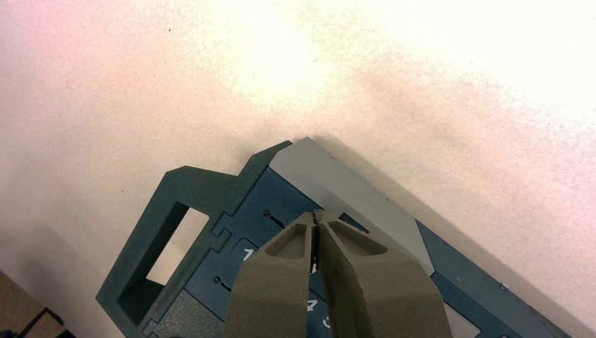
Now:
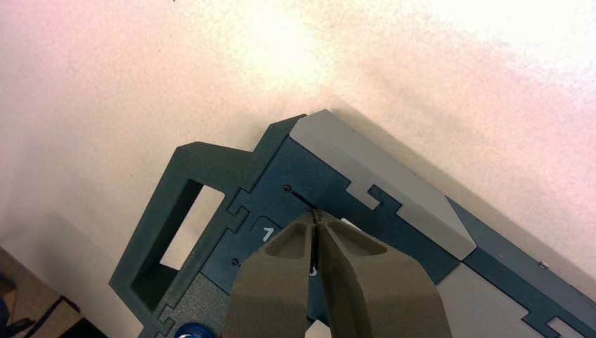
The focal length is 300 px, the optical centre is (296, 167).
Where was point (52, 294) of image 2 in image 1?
[35, 306]
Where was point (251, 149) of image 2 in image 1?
[237, 173]
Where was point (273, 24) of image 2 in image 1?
[261, 56]
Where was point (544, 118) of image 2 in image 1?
[504, 151]
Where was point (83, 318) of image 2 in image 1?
[66, 331]
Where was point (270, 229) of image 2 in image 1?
[250, 251]
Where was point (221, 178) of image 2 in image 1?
[206, 202]
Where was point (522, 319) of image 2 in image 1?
[475, 337]
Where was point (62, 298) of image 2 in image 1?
[46, 310]
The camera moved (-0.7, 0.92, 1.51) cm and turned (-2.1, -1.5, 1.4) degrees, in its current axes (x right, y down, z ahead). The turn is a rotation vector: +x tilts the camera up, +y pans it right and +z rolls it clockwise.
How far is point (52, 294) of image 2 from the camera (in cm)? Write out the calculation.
In image 1: (35, 306)
Lens distortion: small
Without the rotation = (35, 306) rotated by (2.1, 1.5, -1.4) degrees = (56, 296)
Disparity in x = 56 - 52 = 4 px, too small to triangulate
Estimated depth ~ 35.6 cm
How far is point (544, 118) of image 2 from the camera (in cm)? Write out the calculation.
In image 1: (504, 151)
Lens distortion: small
Without the rotation = (504, 151) rotated by (2.1, 1.5, -1.4) degrees = (516, 134)
Disparity in x = 516 - 544 = -28 px
Pixels from centre = 516 - 296 = 220 px
Depth = (focal length * move right - pixels from centre * move ahead) / disparity = (300 * (-0.7) - 220 * 1.51) / (-28) = (-210 - 332.2) / (-28) = -542.2 / (-28) = 19.4 cm
